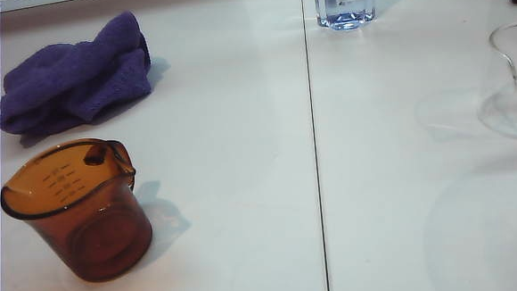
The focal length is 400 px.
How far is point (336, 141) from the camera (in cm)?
29.3
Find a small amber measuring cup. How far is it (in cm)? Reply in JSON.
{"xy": [72, 191], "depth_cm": 23.9}
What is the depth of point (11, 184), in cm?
21.5
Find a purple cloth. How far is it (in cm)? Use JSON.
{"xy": [58, 90], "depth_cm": 33.8}
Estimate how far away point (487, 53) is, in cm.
34.9
